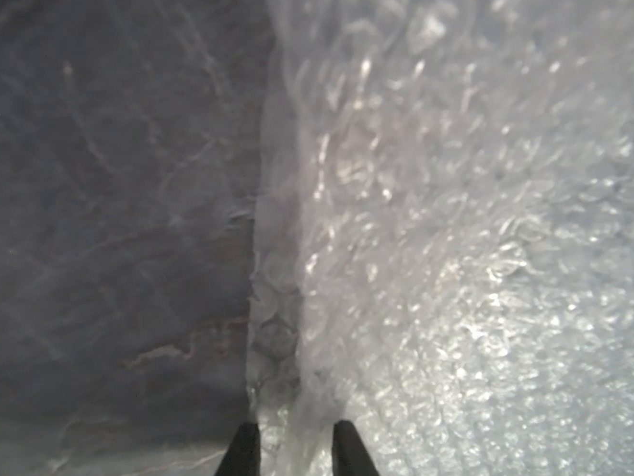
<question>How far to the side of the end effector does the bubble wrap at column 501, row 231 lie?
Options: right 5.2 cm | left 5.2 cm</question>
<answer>right 5.2 cm</answer>
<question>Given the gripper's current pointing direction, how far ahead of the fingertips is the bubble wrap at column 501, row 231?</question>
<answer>1.1 cm</answer>
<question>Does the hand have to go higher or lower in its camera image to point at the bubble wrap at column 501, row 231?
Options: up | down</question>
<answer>up</answer>
